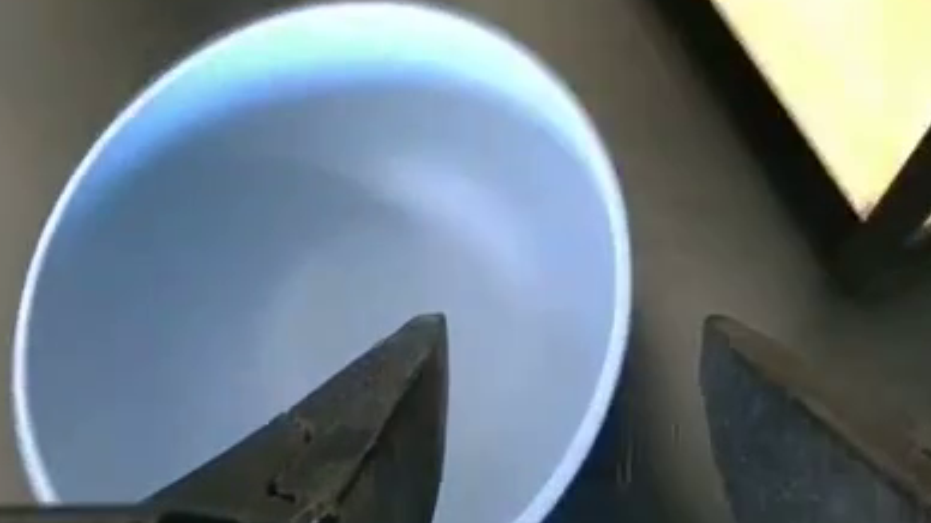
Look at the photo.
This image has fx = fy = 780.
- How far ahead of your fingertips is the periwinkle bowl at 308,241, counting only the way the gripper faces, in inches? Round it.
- 5 inches
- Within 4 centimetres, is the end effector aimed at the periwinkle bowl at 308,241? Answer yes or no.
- no
